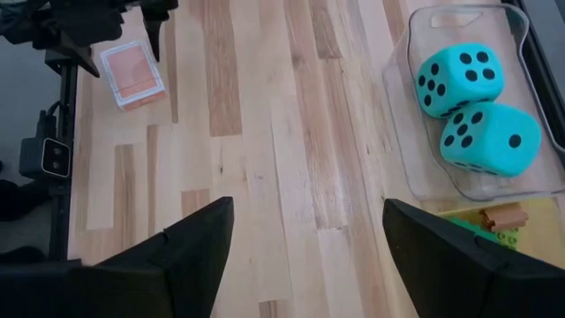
**Could you work out how far sideways the hand has to go to line up with the dice at [460, 78]?**
Right by 222 mm.

**What's the remaining forward stroke to the dice at [460, 78]?**
Approximately 293 mm.

